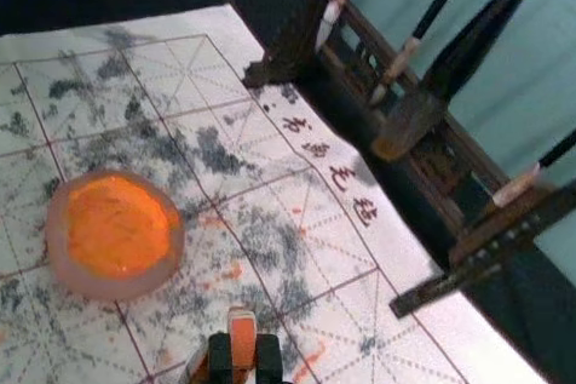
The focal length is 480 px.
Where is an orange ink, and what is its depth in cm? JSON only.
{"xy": [120, 225], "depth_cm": 33.4}
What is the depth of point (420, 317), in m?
0.35
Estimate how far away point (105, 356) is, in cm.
29.2
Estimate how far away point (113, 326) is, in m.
0.30
